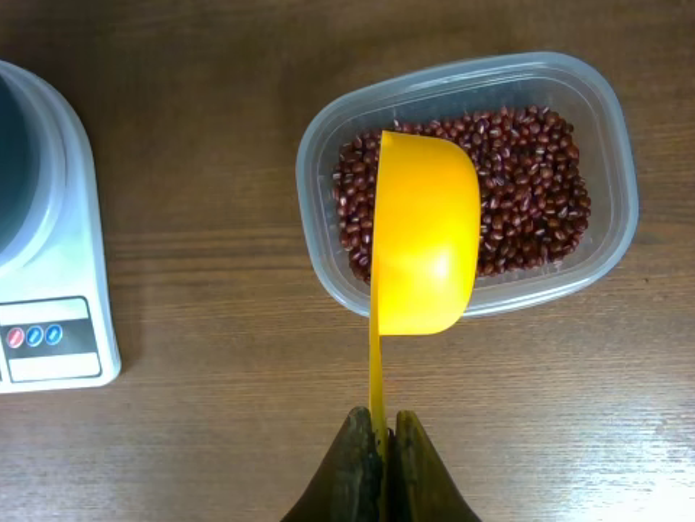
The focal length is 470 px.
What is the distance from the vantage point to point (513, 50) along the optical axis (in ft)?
0.946

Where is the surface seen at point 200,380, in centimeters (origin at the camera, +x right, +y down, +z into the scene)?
(-9.9, 8.2, 33.1)

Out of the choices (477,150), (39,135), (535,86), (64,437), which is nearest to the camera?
(535,86)

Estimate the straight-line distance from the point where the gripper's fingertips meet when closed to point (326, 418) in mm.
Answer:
232

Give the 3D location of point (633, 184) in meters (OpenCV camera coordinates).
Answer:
(0.134, -0.036, 0.207)

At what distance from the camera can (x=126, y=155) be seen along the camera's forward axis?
1.110 feet

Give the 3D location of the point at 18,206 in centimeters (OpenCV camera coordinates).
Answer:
(-18.7, -3.1, 28.4)

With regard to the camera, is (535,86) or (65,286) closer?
(535,86)

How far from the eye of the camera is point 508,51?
289 mm

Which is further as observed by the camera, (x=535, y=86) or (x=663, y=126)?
(x=663, y=126)

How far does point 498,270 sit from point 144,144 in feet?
0.828

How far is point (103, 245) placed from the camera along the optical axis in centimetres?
34.2

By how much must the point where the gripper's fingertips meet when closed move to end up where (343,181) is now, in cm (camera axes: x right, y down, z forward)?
(-1.0, -7.9, 16.9)

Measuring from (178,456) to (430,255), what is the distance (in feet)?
0.956

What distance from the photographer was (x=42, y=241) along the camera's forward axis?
0.316 m

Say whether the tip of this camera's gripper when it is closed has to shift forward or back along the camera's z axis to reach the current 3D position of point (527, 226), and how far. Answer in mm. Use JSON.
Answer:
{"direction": "forward", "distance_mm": 154}

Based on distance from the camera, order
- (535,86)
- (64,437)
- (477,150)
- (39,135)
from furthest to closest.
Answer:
1. (64,437)
2. (39,135)
3. (477,150)
4. (535,86)

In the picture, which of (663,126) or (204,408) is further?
(204,408)

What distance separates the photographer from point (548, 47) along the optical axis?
28.4 centimetres

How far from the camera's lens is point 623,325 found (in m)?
0.278

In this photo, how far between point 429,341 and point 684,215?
0.578 ft

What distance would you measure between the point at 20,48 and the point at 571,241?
0.393 m

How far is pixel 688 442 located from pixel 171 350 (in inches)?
13.44

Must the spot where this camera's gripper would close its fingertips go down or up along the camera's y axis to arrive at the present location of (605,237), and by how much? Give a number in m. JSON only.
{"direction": "up", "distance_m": 0.046}

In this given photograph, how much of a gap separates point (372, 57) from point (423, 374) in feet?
0.686

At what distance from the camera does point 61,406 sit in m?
0.351

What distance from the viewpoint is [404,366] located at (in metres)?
0.304
